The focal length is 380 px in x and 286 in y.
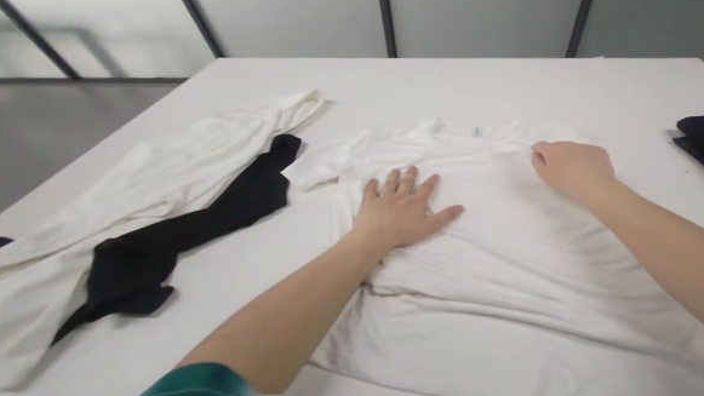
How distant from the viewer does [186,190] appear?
585mm

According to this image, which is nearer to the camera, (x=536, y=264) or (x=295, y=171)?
(x=536, y=264)

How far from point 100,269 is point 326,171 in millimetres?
282

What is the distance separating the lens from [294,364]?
0.380 metres

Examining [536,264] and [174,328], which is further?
[174,328]

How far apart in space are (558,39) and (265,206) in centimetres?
201.0

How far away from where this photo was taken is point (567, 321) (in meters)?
0.369

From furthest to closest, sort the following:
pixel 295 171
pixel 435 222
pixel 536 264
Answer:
pixel 295 171 → pixel 435 222 → pixel 536 264

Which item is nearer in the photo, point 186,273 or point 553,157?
point 553,157

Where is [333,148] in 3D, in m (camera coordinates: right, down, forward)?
(-0.029, -0.108, 0.631)

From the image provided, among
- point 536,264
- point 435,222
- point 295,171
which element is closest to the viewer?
point 536,264

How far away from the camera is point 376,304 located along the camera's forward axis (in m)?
0.424

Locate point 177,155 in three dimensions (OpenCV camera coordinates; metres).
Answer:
(-0.260, -0.094, 0.649)

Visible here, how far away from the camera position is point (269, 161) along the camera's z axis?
63.3 centimetres

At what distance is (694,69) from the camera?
0.675m

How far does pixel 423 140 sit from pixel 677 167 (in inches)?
15.74

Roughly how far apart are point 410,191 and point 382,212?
0.214ft

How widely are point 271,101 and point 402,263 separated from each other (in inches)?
19.98

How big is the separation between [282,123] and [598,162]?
52.1cm

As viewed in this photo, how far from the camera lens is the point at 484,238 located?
1.495 ft

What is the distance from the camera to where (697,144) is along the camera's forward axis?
492mm

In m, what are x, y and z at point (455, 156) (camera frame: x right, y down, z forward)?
(0.160, -0.082, 0.566)

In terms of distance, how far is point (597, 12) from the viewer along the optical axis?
1.499 meters
